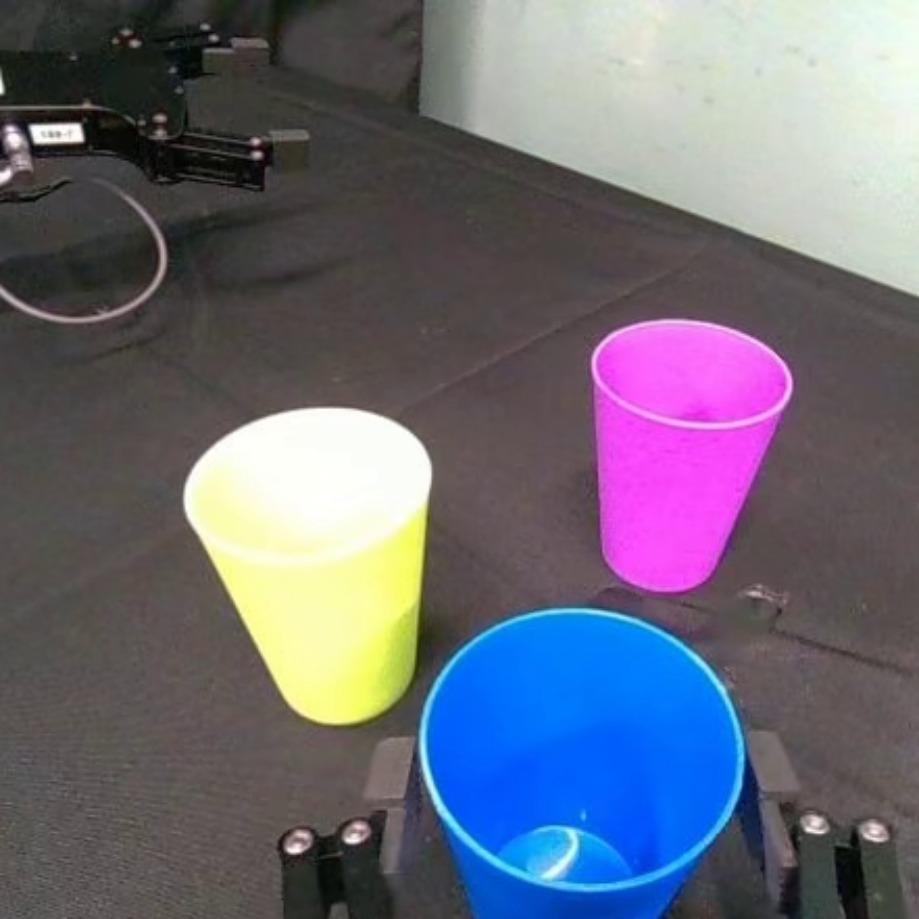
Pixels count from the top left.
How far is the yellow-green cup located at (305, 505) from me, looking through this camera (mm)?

246 mm.

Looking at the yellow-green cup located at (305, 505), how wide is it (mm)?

57 mm.

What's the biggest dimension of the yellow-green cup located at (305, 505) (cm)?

8.9 cm.

